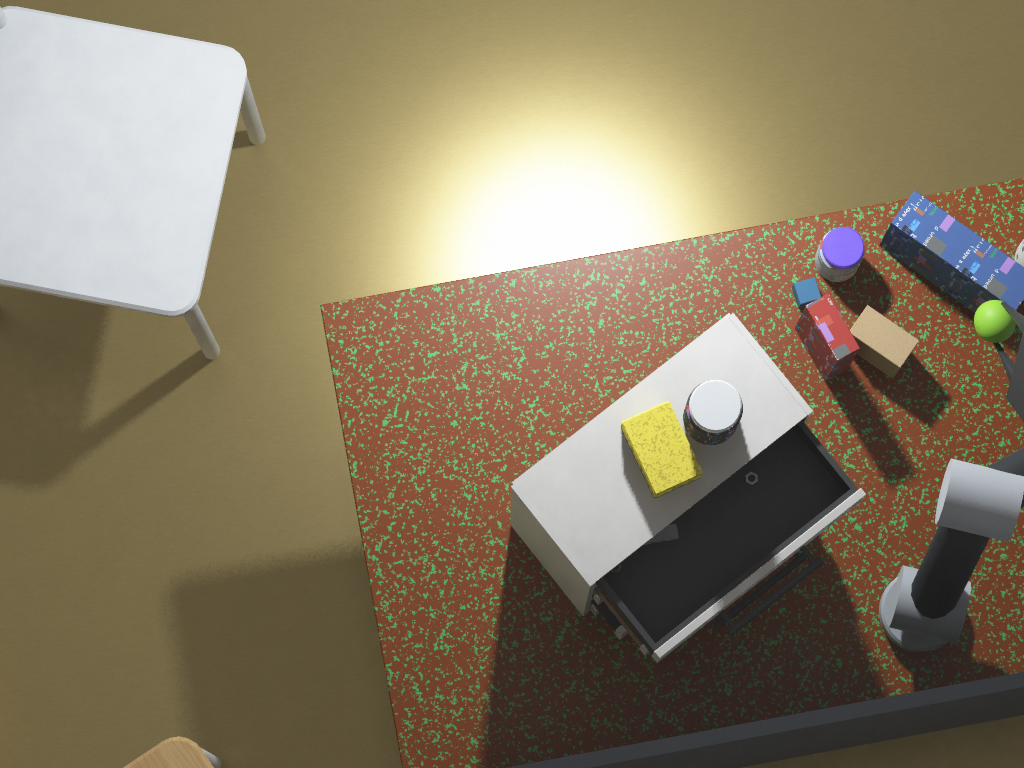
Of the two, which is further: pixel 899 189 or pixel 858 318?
pixel 899 189

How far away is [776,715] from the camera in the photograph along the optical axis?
15.228ft

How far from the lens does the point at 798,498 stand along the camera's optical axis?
14.283ft

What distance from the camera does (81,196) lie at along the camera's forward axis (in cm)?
495.1

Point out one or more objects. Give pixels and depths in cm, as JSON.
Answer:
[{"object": "box", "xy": [882, 341], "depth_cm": 463.9}]

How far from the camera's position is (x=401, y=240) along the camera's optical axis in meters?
5.410

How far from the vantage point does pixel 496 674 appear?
4.651 m

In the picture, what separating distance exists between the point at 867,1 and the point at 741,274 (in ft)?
3.026

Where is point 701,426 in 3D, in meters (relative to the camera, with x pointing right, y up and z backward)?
(0.249, -0.056, -4.182)

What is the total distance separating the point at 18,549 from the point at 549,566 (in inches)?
45.03

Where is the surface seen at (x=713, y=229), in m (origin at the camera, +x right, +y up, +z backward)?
(0.343, 0.263, -5.413)

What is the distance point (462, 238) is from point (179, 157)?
2.080 feet

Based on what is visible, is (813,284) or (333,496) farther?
(333,496)

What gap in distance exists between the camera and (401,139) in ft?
17.846

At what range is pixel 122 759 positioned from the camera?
526.2 cm

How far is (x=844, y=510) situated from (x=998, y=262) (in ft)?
1.748

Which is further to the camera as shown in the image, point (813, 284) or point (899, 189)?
point (899, 189)

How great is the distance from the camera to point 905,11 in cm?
547.8
